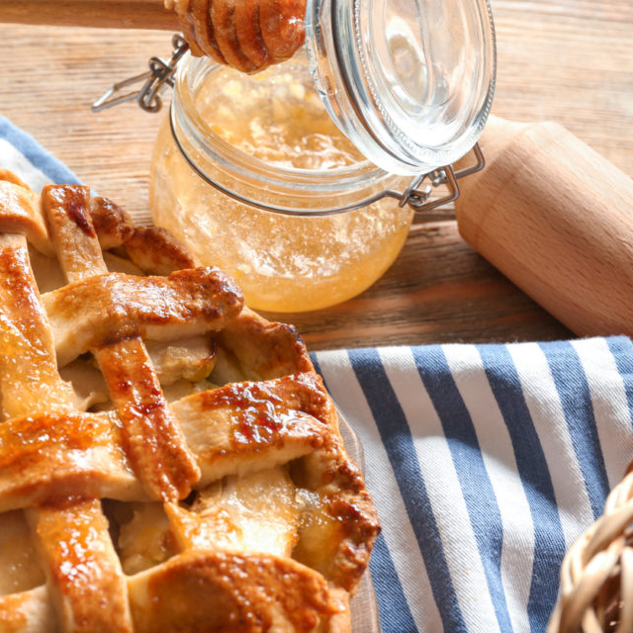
1. What's the physical length of the honey in jar near [266, 177]?
Options: 4 inches | 2 inches
4 inches
2. Tell me the distance from the camera to the jar hinge near [149, 82].
Options: 20 inches | 6 inches | 36 inches | 11 inches
20 inches
3. Depth reading at the metal clasp near [435, 181]?
Options: 14 inches | 20 inches | 42 inches | 29 inches
20 inches
4. How far off is the honey in jar near [266, 177] from whoever took this picture?
Options: 8 inches | 30 inches | 12 inches | 19 inches
19 inches
